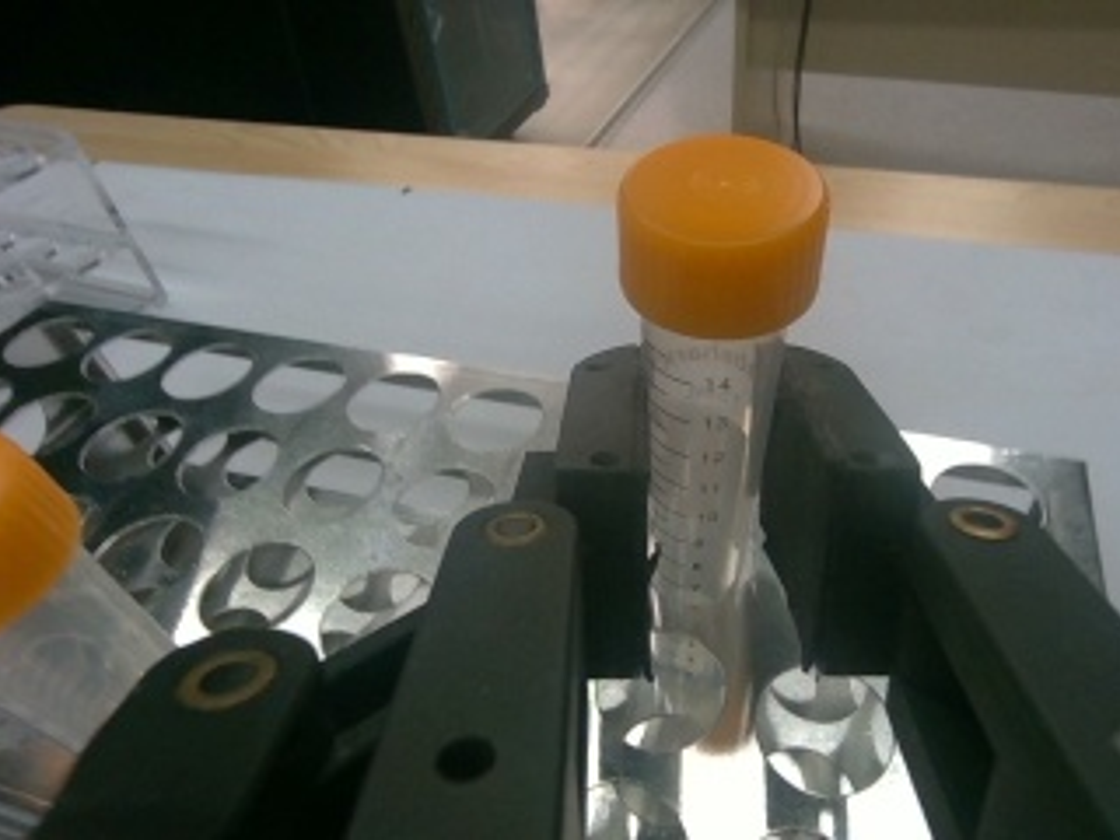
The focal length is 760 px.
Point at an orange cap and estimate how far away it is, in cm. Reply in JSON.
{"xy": [726, 208], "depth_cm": 6.3}
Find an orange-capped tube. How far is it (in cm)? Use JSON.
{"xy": [26, 621], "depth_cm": 7.7}
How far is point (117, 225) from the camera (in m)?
0.294
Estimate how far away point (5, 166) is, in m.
0.262
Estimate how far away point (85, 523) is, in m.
0.138
